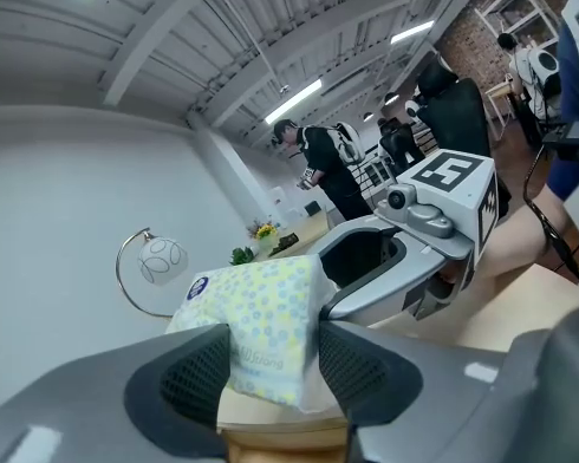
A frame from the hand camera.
- So is the pack at 262,325 further from the camera than 21 cm, would you say?
- No.
- Can you tell how far the surface at 135,275 is from the camera? Measure in centimeters. Use a full sentence.
- Seen from the camera, the surface at 135,275 lies at a depth of 84.3 cm.
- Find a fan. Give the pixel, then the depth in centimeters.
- I can't tell, because I don't see any fan.
